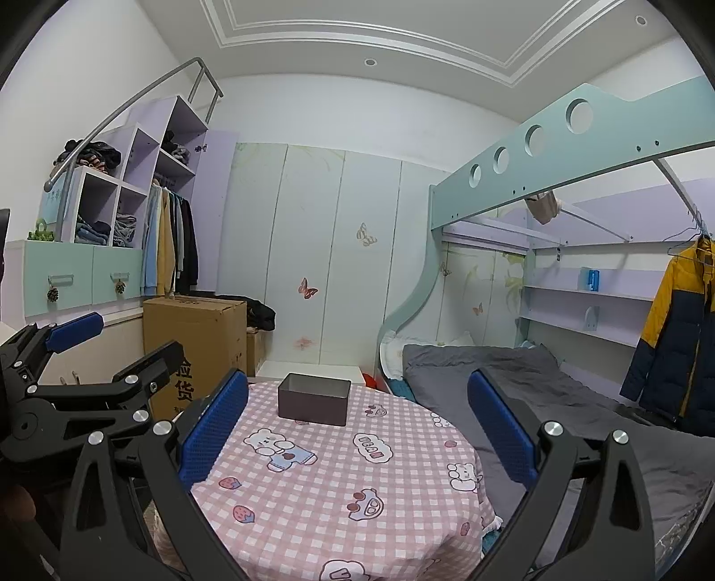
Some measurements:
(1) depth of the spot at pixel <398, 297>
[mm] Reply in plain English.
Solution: The spot at pixel <398, 297> sits 1813 mm from the camera.
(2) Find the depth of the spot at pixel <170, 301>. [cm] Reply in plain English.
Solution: The distance from the camera to the spot at pixel <170, 301> is 104.4 cm.
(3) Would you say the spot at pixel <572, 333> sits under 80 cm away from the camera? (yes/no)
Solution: No
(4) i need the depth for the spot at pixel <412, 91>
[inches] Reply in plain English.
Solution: Looking through the camera, the spot at pixel <412, 91> is about 68.9 in away.
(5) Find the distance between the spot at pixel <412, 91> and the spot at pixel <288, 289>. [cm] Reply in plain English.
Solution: The straight-line distance between the spot at pixel <412, 91> and the spot at pixel <288, 289> is 180.6 cm.
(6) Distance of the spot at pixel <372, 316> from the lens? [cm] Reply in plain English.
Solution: The spot at pixel <372, 316> lies at roughly 180.4 cm from the camera.
